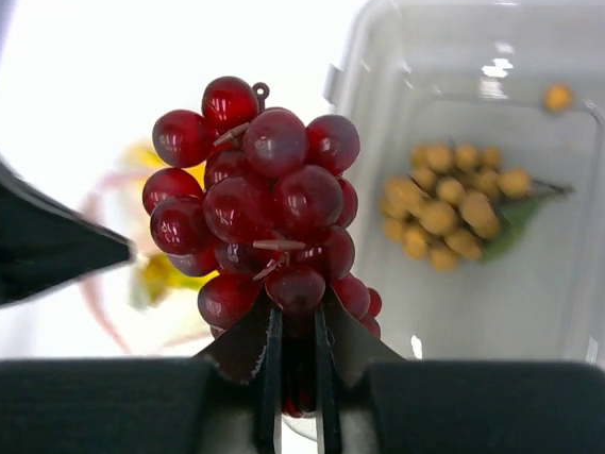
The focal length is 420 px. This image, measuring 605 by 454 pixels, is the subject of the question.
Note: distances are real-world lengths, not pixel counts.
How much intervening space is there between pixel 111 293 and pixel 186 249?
1.585ft

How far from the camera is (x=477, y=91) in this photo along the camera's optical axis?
435mm

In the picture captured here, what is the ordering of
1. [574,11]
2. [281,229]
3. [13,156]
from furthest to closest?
[13,156] > [574,11] > [281,229]

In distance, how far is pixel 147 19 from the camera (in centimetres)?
59.6

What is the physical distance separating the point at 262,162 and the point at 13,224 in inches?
7.33

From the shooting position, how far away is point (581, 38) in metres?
0.386

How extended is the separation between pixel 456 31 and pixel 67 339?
1.997ft

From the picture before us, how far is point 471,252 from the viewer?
1.225 ft

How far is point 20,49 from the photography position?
675mm

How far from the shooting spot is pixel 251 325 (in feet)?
0.318

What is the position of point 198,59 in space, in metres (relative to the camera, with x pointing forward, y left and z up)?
(0.558, 0.140, 0.225)

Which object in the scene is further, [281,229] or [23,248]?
[23,248]

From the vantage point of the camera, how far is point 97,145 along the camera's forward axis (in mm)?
594

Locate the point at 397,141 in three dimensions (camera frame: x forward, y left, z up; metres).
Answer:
(0.457, -0.104, 0.093)

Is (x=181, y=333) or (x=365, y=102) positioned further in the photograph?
(x=181, y=333)

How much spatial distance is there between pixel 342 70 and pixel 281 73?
0.145m

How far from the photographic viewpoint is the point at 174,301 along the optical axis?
519 mm

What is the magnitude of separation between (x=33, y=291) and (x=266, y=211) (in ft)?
0.671

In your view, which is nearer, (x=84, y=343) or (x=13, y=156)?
(x=84, y=343)

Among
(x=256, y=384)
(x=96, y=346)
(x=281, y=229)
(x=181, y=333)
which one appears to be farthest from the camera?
(x=96, y=346)

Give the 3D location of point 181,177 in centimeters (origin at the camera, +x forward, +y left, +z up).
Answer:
(14.0, 4.1, 1.7)

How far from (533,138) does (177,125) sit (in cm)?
39.1

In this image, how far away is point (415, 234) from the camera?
385mm
